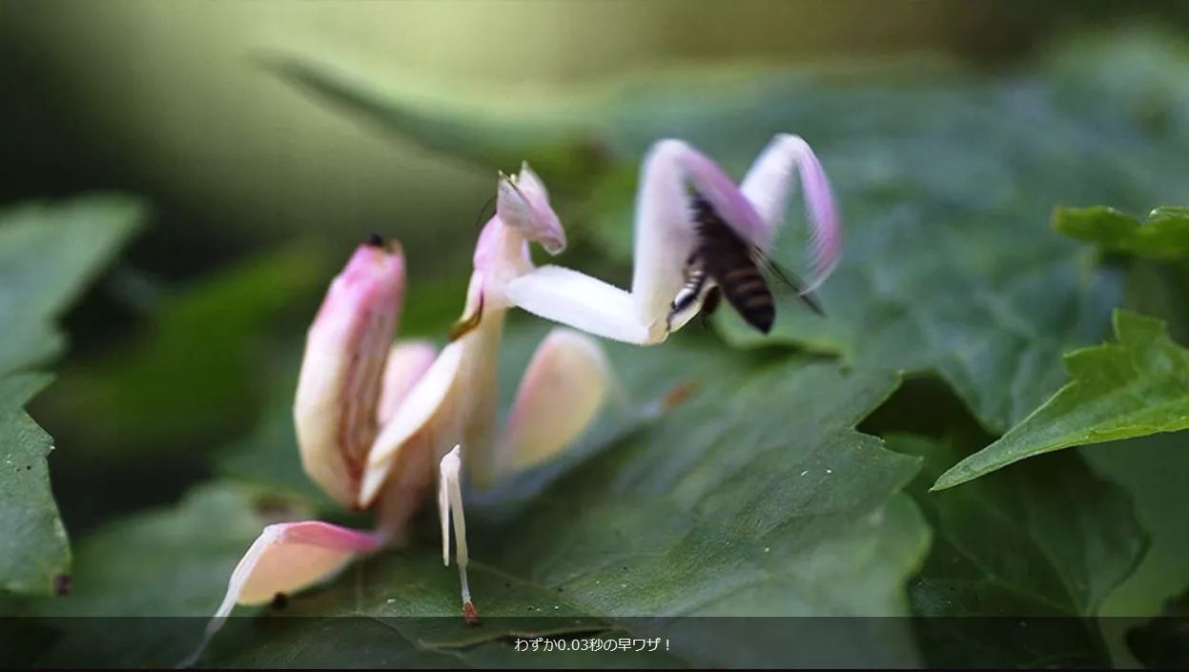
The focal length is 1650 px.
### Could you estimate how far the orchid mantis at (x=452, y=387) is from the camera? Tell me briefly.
Approximately 0.119 metres.

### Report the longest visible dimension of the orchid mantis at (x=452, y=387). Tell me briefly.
Roughly 0.056 metres.

